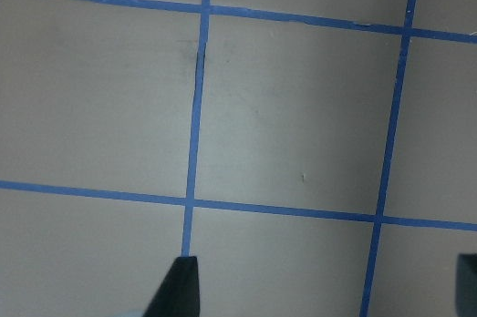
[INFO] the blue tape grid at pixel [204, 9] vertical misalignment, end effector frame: 143 mm up
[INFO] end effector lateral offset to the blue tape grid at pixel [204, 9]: 114 mm to the left
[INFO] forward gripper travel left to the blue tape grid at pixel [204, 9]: 349 mm
